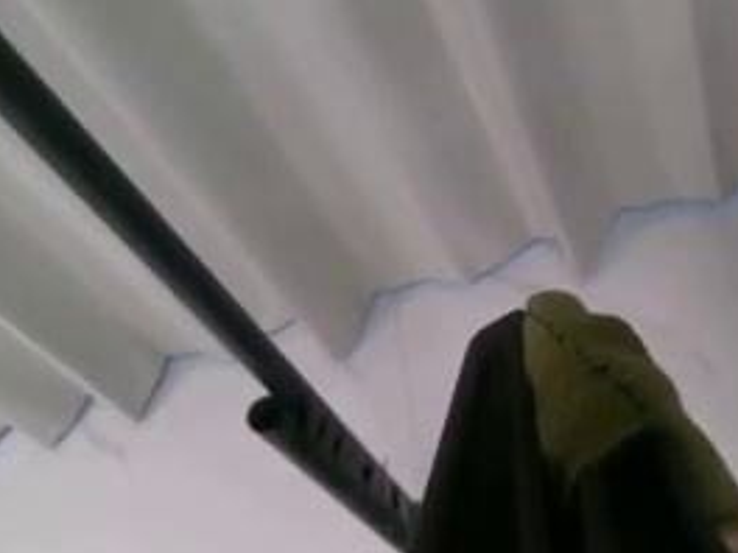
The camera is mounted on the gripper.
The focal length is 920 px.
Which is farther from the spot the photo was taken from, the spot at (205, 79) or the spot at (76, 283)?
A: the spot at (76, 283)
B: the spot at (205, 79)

A

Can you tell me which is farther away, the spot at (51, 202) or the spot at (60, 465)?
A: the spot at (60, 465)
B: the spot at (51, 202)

A

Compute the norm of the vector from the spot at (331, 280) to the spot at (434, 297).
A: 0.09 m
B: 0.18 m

B

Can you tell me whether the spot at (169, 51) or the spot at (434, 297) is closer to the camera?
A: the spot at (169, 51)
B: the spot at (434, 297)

A

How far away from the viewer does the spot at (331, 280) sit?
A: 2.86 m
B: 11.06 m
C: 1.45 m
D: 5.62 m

C

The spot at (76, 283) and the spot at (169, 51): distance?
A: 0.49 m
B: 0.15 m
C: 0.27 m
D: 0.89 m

A

